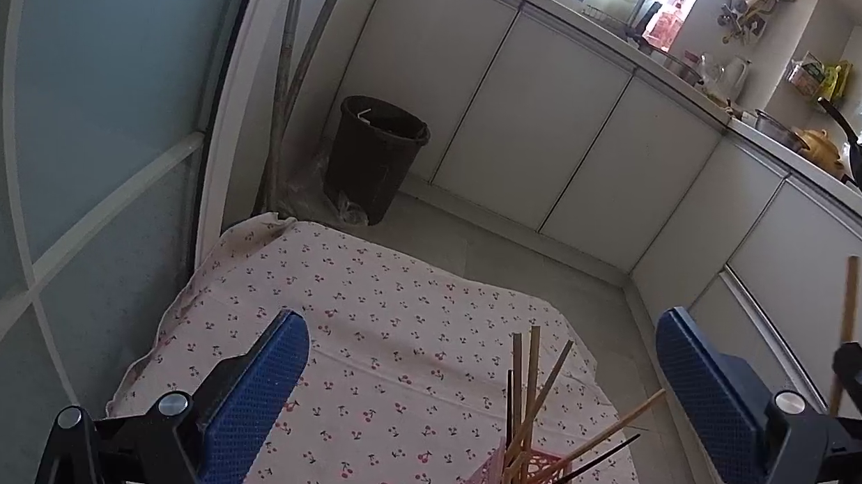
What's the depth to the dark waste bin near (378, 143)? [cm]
103.8
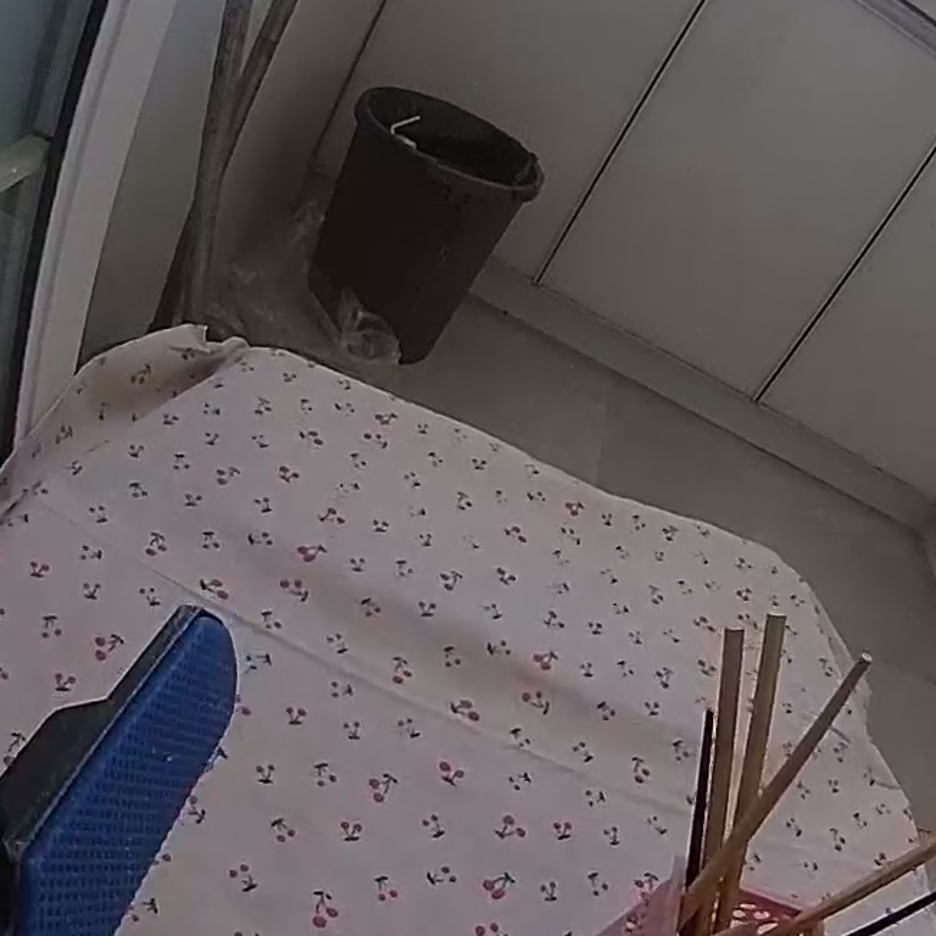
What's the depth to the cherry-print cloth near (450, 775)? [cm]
42.1
